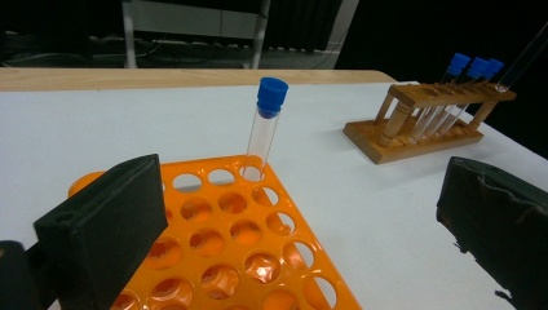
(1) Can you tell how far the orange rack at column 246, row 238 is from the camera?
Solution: 166 mm
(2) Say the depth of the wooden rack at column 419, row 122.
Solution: 351 mm
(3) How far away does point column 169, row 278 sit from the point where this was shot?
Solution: 131 mm
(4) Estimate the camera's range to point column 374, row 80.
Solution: 620 mm
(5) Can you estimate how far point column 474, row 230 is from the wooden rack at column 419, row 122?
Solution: 314 mm
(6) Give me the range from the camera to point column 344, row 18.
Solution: 2668 mm
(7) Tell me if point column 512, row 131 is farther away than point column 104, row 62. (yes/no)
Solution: No
